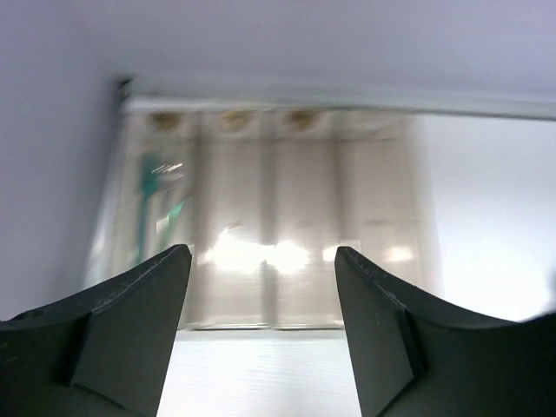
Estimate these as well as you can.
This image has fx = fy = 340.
Prompt: What is the forward (approach-axis) distance from the jaw tips to the teal utensil near (x=148, y=195) (cm)? Answer in JSON.
Response: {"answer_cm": 19.9}

Prompt: Compared with the jaws, is the teal utensil near (x=148, y=195) on the left or the right? Answer in JSON.
Response: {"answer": "left"}

